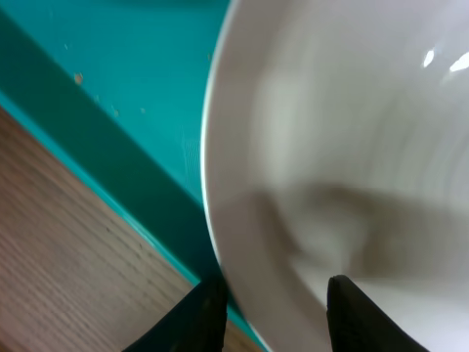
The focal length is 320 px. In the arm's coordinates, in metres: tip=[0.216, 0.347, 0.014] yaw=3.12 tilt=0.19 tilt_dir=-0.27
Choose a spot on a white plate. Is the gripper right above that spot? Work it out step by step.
White plate: pixel (397, 154)
Where the gripper would land: (278, 276)
Gap right in the image ≈ 0.033 m
Gap up in the image ≈ 0.038 m
Image right, in the arm's axes = (cos(yaw), sin(yaw)) = (cos(3.12), sin(3.12)) = (-1.000, 0.022)
Image up, in the arm's axes = (-sin(yaw), cos(yaw)) = (-0.022, -1.000)
Move = gap right × image right + gap up × image up = 0.033 × (-1.000, 0.022) + 0.038 × (-0.022, -1.000) = (-0.034, -0.037) m
Target = tip + move = (0.216, 0.347) + (-0.034, -0.037) = (0.182, 0.310) m
Length of the move = √((-0.034)² + (-0.037)²) = 0.050 m
Lined up (within 0.02 m)? 0.050 ≥ 0.02, so no
